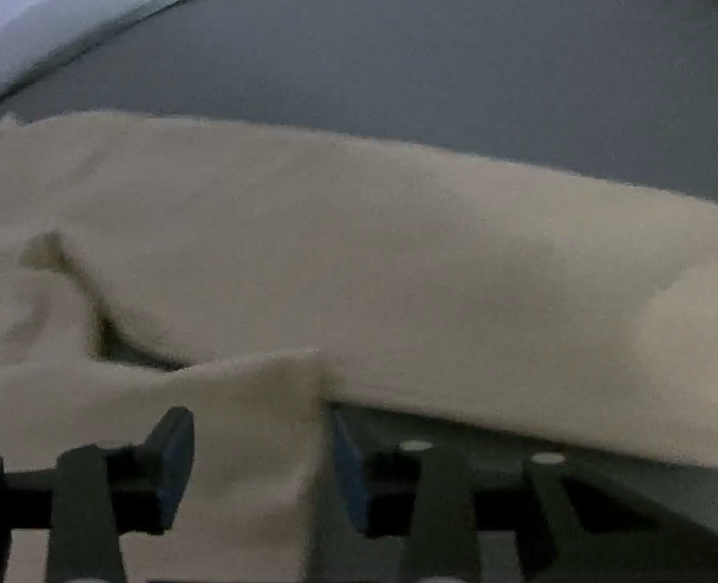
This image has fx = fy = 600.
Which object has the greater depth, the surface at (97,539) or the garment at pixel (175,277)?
The garment at pixel (175,277), by depth.
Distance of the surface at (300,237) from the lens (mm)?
Its depth is about 231 millimetres.
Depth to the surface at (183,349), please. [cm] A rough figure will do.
21 centimetres.
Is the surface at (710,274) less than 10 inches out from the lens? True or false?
True.
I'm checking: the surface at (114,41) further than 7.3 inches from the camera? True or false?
True.
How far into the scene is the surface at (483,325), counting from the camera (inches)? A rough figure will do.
I'd say 7 inches.
